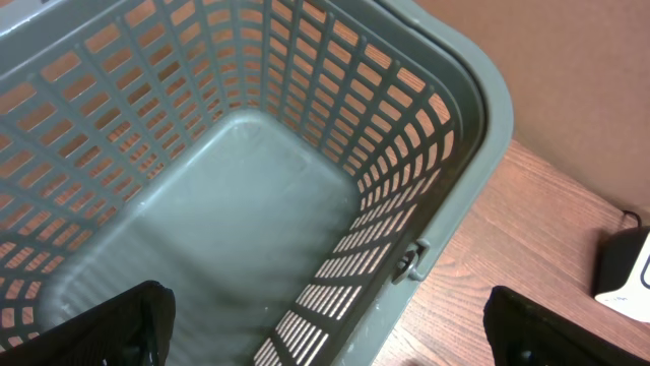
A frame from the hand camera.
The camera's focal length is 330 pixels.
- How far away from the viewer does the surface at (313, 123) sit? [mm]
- 424 millimetres
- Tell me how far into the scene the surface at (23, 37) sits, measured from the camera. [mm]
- 204 millimetres
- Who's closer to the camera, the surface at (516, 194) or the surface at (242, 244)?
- The surface at (242, 244)
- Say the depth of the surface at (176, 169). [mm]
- 428 millimetres
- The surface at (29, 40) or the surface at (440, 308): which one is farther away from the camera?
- The surface at (440, 308)
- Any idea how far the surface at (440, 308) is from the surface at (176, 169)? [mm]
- 404 millimetres
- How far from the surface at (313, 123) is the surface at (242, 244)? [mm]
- 179 millimetres
